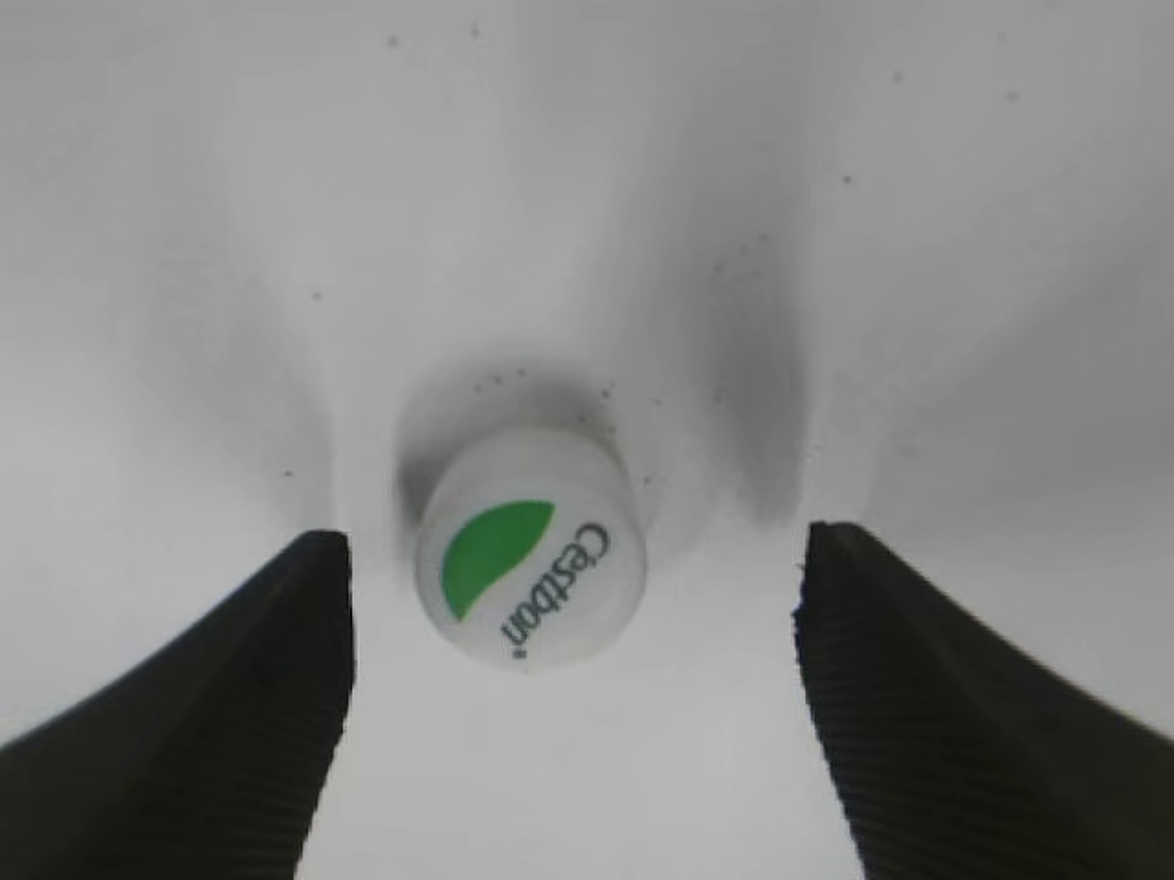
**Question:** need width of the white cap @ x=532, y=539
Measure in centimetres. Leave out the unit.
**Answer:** 3.0

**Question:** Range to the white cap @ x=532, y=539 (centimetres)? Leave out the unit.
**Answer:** 11.4

